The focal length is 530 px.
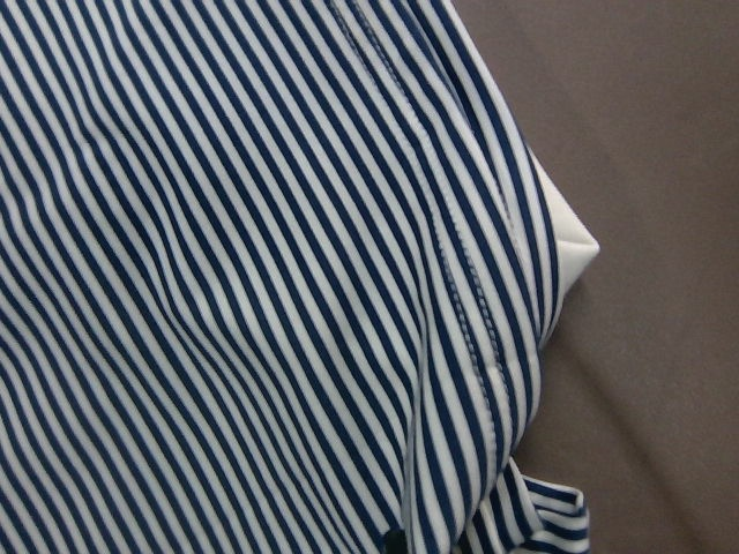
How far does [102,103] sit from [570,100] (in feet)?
0.522

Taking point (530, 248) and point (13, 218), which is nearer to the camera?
point (530, 248)

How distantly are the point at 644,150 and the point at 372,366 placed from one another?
114 mm

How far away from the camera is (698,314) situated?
0.172 metres

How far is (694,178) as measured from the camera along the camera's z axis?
0.174 metres

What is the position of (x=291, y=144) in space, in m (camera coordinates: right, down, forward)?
(-0.026, -0.043, 0.177)

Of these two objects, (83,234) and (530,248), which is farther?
(83,234)

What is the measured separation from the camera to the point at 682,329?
6.77 inches

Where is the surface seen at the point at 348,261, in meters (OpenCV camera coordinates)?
(-0.007, -0.004, 0.171)

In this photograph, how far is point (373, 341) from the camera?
16.8cm

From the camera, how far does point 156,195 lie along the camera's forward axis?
18.0 centimetres

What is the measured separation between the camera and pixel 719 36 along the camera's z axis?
17.6cm

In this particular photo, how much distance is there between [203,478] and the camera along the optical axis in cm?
17.3

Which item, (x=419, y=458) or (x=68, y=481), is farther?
(x=68, y=481)

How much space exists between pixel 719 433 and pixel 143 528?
0.187 metres

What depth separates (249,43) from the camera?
180 millimetres

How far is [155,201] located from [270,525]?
113mm

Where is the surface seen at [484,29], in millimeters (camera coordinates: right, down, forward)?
(38, -84, 181)

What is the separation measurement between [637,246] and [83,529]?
8.03 inches

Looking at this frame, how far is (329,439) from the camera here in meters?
0.166

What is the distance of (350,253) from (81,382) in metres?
0.100
